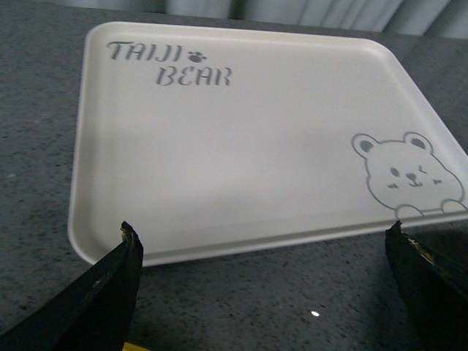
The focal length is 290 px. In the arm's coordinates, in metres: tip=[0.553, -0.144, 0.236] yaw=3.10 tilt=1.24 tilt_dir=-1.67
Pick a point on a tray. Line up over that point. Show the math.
Tray: pixel (218, 175)
Where the gripper would land: (213, 324)
Error right in the picture ~ -0.004 m
Error up in the picture ~ 0.113 m
Picture right, in the arm's axes = (cos(yaw), sin(yaw)) = (cos(3.10), sin(3.10)) = (-0.999, 0.042)
Picture up, in the arm's axes = (-sin(yaw), cos(yaw)) = (-0.042, -0.999)
Move = error right * picture right + error up * picture up = -0.004 * (-0.999, 0.042) + 0.113 * (-0.042, -0.999) = (-0.001, -0.113) m
New position = tip + move = (0.553, -0.144) + (-0.001, -0.113) = (0.552, -0.257) m
Distance to move = sqrt((-0.001)**2 + (-0.113)**2) = 0.113 m
Lined up to begin with (within 0.02 m)? 0.113 >= 0.02, so no
